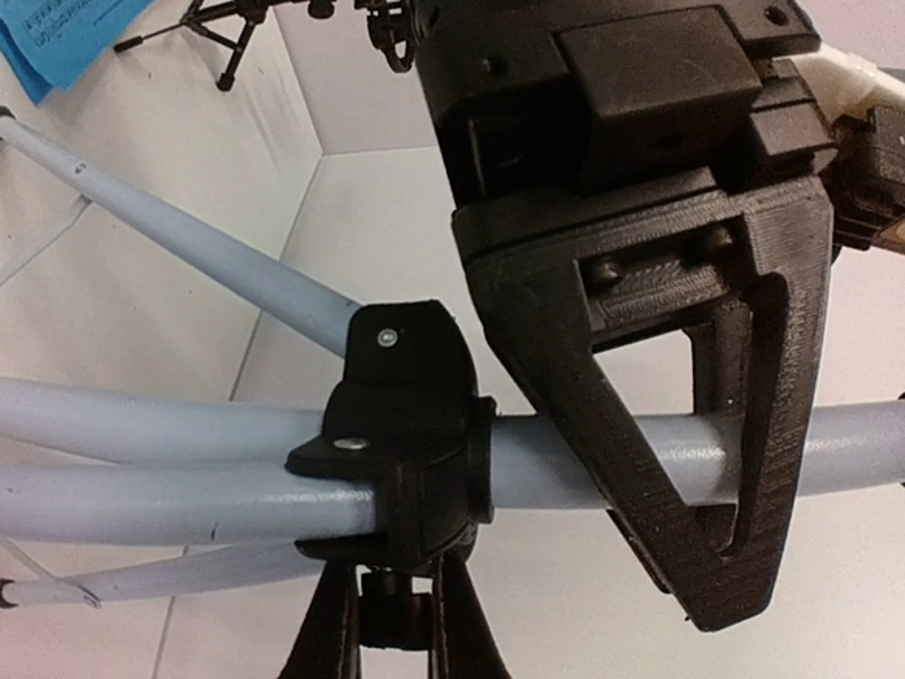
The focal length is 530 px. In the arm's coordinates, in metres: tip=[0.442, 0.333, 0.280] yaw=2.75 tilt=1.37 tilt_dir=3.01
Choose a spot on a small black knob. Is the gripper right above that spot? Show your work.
Small black knob: at (397, 606)
Going straight down, the gripper lands at: (395, 579)
Error right in the image ≈ -0.002 m
Error up in the image ≈ -0.006 m
Image right, in the arm's axes = (cos(yaw), sin(yaw)) = (cos(2.75), sin(2.75)) = (-0.924, 0.382)
Image up, in the arm's axes = (-sin(yaw), cos(yaw)) = (-0.382, -0.924)
Move = error right * image right + error up * image up = -0.002 * (-0.924, 0.382) + (-0.006) * (-0.382, -0.924) = (0.004, 0.005) m
Goal = tip + move = (0.442, 0.333) + (0.004, 0.005) = (0.446, 0.338) m
Length of the move = sqrt(0.004^2 + 0.005^2) = 0.006 m
Lined up (within 0.02 m)? 0.006 < 0.02, so yes
